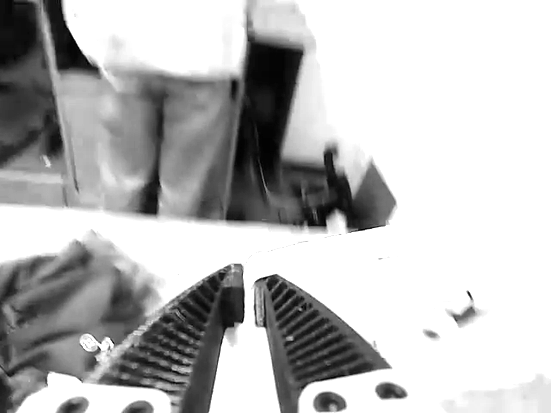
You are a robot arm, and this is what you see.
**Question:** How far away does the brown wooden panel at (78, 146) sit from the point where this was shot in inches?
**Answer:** 48.4 inches

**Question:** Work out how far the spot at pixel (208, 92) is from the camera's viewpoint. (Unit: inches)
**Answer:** 37.7 inches

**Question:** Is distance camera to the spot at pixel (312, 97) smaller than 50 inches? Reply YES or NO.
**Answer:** NO

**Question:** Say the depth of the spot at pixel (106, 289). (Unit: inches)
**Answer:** 18.6 inches

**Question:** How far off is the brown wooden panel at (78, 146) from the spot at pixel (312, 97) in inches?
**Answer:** 36.3 inches

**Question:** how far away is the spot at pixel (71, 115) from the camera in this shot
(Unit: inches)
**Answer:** 46.0 inches

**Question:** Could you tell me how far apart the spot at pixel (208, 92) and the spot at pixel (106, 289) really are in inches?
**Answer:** 24.2 inches

